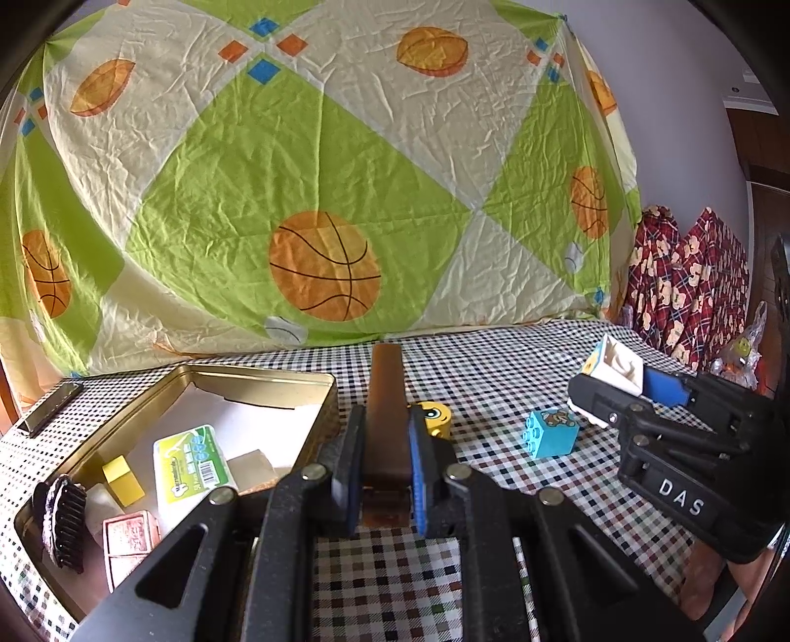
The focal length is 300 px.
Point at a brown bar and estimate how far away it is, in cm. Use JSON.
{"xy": [388, 462], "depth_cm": 9.1}
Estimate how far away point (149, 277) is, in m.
0.337
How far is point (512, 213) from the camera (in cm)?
44.6
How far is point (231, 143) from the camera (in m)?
0.299
